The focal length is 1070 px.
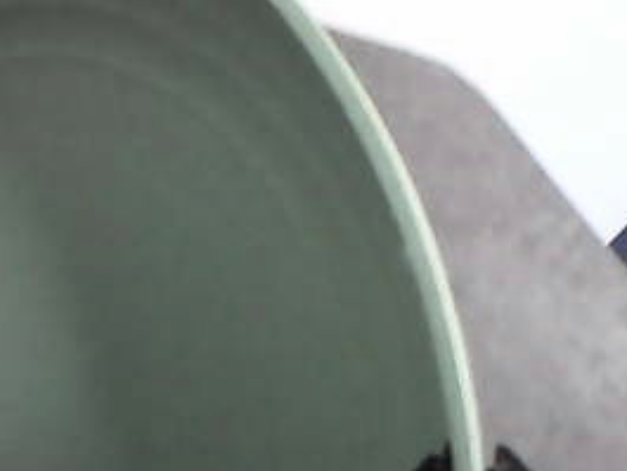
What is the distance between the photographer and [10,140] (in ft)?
0.60

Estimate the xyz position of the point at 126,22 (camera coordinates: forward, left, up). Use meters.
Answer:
(0.167, 0.027, 0.032)

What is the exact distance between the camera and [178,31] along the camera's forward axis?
0.16m

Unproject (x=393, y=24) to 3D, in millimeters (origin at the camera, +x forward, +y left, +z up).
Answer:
(884, -66, 173)

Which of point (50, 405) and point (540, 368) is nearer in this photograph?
point (50, 405)

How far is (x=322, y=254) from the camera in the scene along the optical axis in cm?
15.7

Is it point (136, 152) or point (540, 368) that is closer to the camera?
point (136, 152)

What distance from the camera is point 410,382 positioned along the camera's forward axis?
0.481 feet

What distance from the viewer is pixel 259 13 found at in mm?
149

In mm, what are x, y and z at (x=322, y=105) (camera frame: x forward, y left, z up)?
(147, -1, 18)

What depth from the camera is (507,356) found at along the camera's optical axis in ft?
2.08

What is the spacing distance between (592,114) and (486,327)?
594 millimetres

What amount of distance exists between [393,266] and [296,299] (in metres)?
0.02

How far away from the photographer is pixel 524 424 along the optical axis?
0.59 m

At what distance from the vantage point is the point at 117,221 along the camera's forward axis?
6.96 inches

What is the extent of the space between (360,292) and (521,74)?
91.8 cm

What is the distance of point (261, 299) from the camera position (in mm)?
164

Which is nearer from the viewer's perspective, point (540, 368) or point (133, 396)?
point (133, 396)

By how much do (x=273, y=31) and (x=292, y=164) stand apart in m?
0.02

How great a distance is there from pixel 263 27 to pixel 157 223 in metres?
0.04

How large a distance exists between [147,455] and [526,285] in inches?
22.53
